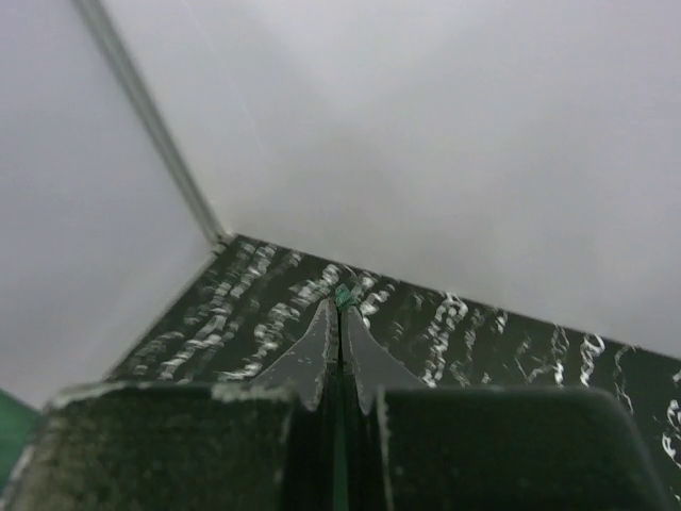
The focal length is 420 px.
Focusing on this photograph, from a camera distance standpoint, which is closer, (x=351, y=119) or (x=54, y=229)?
(x=351, y=119)

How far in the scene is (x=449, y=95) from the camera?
0.464 meters

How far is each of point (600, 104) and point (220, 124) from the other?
542mm

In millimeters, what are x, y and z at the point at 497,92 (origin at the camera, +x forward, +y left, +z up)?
(436, -161, 177)

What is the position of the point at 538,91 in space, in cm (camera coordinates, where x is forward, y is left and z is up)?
(41.4, -19.5, 17.0)

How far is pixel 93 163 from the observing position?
2.242 ft

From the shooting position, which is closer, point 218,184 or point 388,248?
point 388,248

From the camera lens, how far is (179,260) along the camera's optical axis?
2.919 feet

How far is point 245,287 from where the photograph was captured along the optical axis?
818 millimetres

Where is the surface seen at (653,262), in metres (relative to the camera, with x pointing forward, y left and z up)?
(0.495, -0.371, -0.003)

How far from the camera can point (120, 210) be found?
0.748 meters

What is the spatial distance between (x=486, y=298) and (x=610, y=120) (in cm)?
35.4

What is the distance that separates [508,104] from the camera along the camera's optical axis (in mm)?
440

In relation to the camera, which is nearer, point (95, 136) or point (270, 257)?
point (95, 136)

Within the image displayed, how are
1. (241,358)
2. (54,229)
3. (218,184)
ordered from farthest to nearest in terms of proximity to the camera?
(218,184) > (54,229) > (241,358)

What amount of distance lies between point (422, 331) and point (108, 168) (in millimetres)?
601

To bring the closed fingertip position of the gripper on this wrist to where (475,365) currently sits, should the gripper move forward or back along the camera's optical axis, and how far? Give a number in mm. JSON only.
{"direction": "back", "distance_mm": 52}

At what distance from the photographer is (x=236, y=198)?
83.3 cm

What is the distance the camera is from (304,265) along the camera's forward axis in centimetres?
83.3

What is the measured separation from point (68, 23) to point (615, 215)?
2.563 feet

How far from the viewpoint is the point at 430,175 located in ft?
1.835

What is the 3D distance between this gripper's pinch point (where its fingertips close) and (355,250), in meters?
0.626

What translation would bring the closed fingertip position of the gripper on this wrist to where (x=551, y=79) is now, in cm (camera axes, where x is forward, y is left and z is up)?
(25.3, -20.3, 19.5)

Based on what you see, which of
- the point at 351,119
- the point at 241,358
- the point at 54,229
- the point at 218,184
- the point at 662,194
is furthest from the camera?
the point at 218,184

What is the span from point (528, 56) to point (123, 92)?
2.067 ft

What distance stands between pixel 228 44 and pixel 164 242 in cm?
44.3

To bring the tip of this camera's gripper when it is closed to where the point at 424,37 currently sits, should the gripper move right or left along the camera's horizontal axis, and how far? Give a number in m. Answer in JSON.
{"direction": "right", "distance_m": 0.084}
